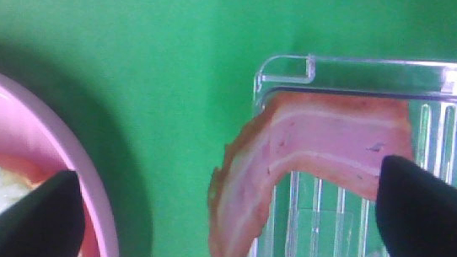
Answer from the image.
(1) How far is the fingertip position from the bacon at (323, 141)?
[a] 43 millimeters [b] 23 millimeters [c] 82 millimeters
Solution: [c] 82 millimeters
